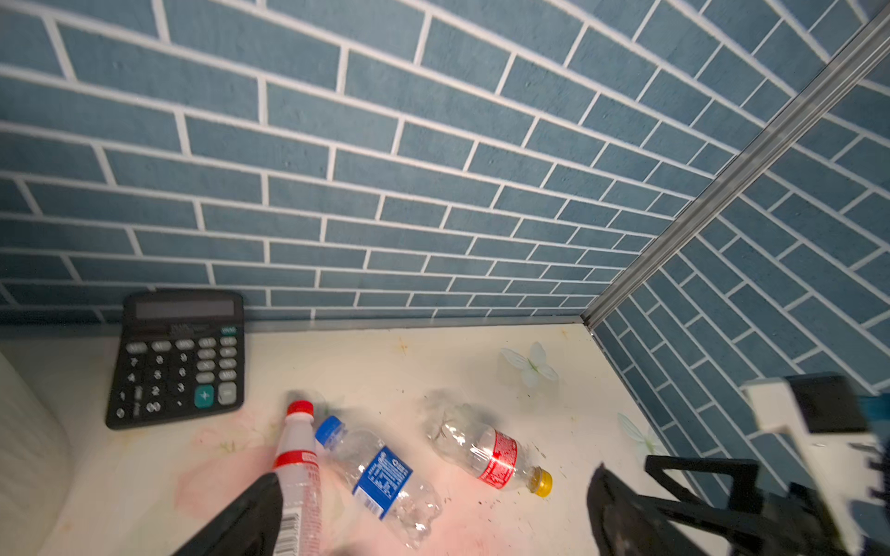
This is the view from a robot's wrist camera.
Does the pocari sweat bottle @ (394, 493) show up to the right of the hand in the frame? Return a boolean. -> false
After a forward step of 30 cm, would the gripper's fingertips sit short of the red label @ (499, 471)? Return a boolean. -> false
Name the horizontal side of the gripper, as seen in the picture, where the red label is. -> right
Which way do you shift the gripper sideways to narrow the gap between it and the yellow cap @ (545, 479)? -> right
